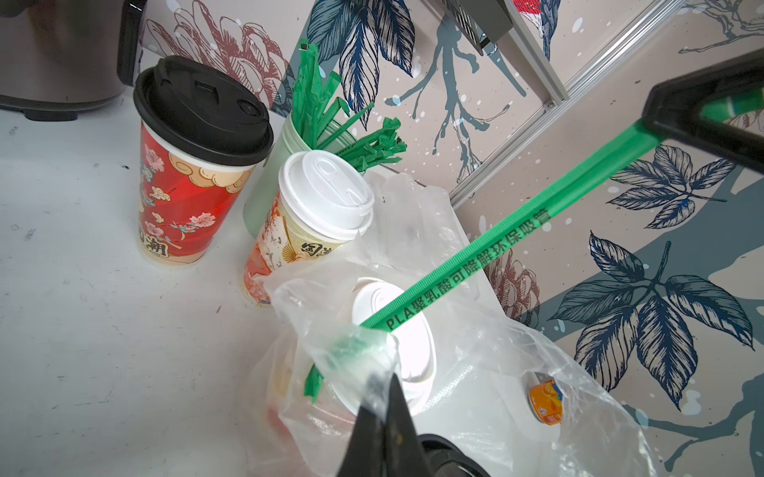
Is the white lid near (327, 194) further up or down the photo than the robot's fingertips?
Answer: Up
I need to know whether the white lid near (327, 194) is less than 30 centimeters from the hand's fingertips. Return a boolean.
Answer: True
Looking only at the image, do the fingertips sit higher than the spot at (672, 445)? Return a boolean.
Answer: True
